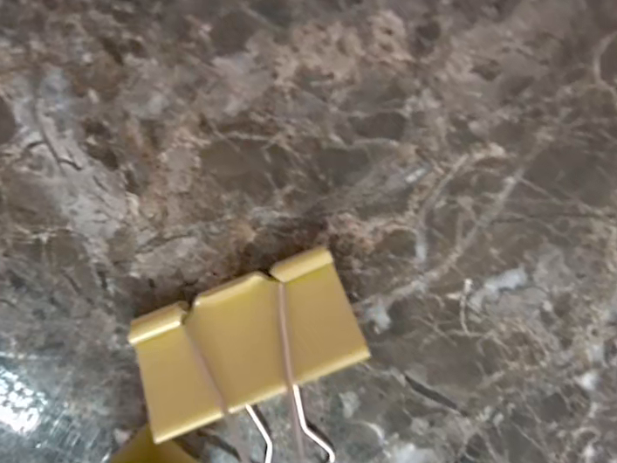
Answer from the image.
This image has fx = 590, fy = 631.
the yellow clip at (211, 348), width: about 2.6 cm
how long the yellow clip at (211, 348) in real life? about 4.9 cm
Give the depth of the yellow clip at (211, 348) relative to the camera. about 13.3 cm
